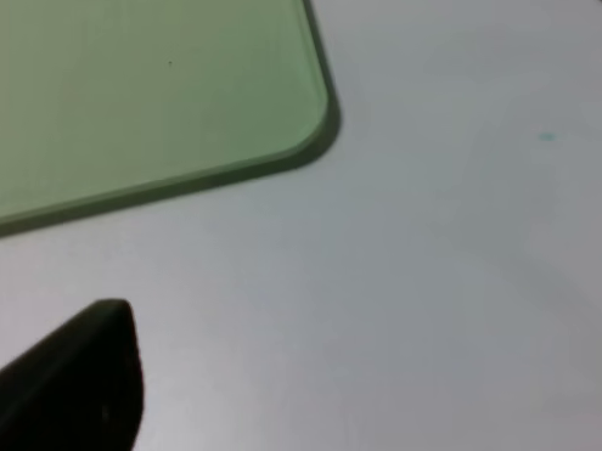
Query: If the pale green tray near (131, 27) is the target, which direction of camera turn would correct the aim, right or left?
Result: left
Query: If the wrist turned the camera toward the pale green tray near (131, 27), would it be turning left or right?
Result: left
